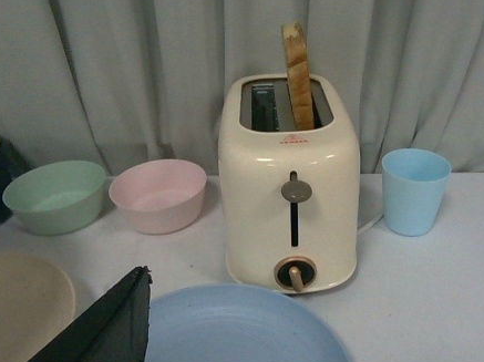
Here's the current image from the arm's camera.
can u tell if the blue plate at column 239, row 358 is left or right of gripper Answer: Left, no doubt.
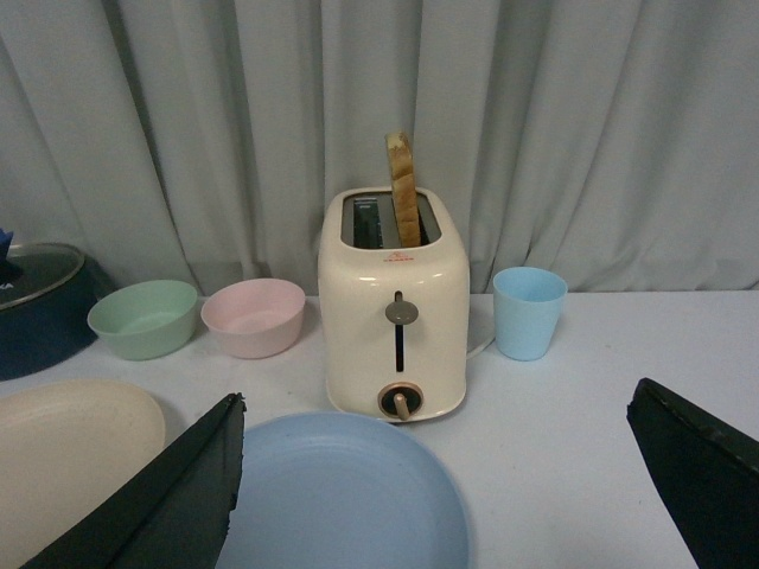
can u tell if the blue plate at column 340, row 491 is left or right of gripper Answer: Left, no doubt.
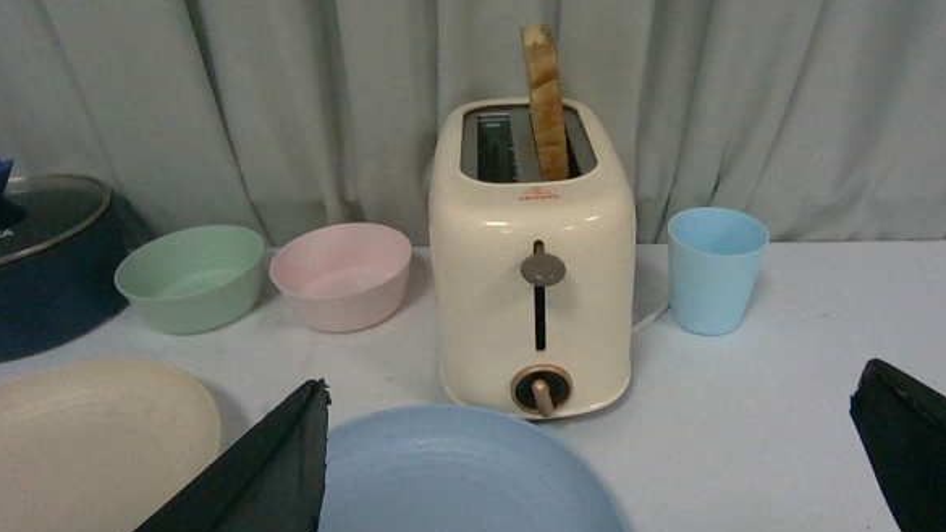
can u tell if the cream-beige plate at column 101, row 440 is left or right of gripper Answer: Left, no doubt.
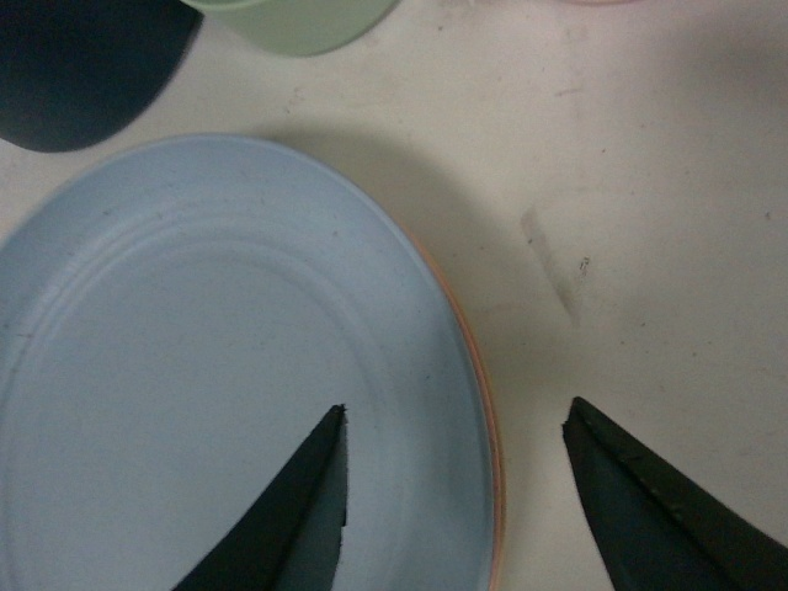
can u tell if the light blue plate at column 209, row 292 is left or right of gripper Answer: Left, no doubt.
